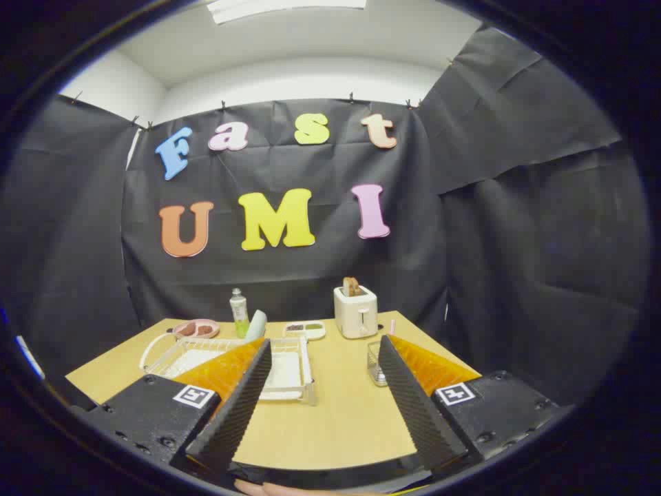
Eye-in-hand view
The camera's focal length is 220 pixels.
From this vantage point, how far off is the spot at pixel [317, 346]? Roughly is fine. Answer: ~0.65 meters
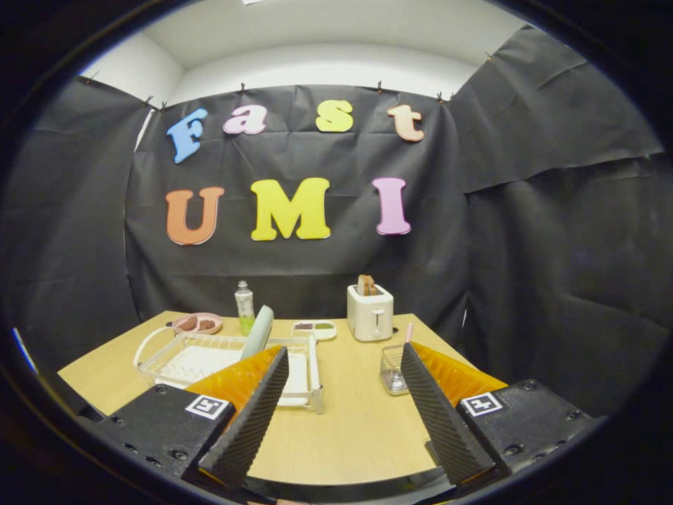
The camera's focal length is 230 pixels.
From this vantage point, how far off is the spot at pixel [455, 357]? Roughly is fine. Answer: ~0.51 meters
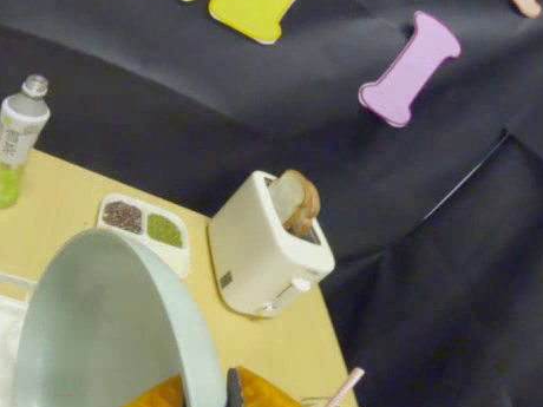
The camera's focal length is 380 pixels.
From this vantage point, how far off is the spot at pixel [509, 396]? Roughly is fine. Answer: ~0.60 meters
